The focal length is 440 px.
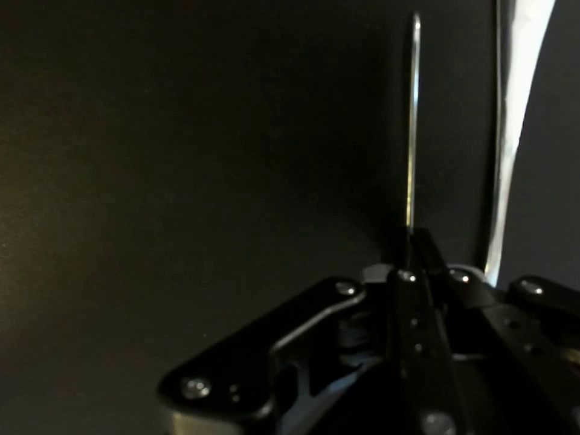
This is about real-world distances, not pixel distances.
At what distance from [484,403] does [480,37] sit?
0.131m

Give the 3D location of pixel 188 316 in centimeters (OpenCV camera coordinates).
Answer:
(-4.4, 4.3, 19.9)

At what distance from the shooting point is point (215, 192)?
0.180 meters

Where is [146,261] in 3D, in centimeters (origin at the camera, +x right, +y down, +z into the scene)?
(-5.9, 1.9, 19.1)

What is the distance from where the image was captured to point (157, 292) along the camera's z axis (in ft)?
0.643

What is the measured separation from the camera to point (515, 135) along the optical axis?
0.167m

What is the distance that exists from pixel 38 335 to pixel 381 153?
167 mm

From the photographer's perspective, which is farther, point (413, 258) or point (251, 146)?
point (251, 146)

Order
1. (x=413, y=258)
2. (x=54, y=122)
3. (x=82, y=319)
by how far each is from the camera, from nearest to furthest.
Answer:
(x=413, y=258) < (x=54, y=122) < (x=82, y=319)

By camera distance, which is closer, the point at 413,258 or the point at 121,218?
the point at 413,258

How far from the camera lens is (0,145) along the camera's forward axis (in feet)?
0.581

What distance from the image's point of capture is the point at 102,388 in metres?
0.214

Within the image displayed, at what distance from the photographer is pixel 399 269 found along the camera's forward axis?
0.129 m

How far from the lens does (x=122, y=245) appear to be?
0.189 meters

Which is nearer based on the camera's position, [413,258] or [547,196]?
[413,258]

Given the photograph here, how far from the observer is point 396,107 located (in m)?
0.166

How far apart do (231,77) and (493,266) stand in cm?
13.2

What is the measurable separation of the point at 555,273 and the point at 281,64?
146mm

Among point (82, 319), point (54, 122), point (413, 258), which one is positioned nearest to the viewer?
point (413, 258)

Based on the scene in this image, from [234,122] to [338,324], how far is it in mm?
92

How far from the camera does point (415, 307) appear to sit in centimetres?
10.4

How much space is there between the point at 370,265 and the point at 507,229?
60 millimetres

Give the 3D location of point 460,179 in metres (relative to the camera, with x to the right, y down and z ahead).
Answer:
(0.069, -0.015, 0.175)
